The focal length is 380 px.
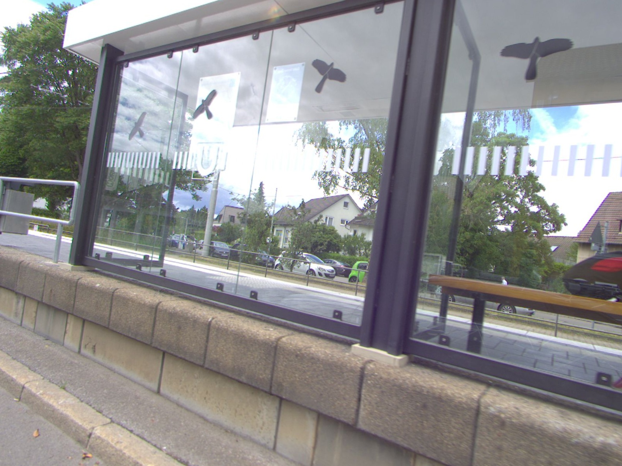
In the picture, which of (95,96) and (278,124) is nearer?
(278,124)

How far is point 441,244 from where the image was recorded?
7.31 feet

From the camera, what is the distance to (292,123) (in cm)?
285

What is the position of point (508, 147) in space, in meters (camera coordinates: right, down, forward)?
(1.00, -0.42, 1.90)

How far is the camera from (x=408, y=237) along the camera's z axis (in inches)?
85.0

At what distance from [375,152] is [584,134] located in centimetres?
112

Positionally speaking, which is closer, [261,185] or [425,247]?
[425,247]

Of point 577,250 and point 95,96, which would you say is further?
point 577,250

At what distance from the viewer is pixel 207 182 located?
3.38m

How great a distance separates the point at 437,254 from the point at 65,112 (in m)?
34.3

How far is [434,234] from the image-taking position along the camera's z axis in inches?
84.3

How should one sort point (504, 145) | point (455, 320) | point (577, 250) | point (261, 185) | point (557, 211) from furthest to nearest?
point (261, 185), point (577, 250), point (455, 320), point (504, 145), point (557, 211)

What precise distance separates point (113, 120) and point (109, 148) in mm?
314

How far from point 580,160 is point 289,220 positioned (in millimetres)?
17332

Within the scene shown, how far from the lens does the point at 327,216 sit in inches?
2289

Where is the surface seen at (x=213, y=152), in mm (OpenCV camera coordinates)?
(-811, -643, 3287)

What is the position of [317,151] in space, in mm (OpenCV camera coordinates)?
(44, -533, 2624)

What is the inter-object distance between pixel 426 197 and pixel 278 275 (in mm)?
16176

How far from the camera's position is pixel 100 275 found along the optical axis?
4088 mm

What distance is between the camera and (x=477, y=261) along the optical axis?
1360 inches

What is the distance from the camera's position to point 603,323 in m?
2.04

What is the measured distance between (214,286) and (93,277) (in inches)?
45.9

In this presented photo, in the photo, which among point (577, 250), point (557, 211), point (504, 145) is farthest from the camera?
point (577, 250)
